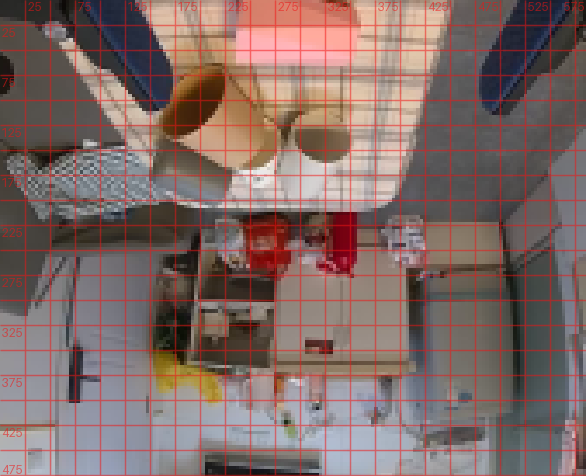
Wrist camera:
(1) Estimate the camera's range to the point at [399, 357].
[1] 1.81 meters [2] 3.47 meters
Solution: [1] 1.81 meters
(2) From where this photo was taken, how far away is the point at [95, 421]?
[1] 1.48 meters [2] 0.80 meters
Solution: [1] 1.48 meters
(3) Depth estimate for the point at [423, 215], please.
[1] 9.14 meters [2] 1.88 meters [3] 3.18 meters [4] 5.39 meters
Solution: [2] 1.88 meters
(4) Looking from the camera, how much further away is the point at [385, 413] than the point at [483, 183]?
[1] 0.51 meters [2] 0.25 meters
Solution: [1] 0.51 meters
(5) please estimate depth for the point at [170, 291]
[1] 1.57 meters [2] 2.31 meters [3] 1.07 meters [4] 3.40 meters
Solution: [2] 2.31 meters
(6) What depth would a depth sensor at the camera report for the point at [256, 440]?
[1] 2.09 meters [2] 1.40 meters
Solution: [1] 2.09 meters
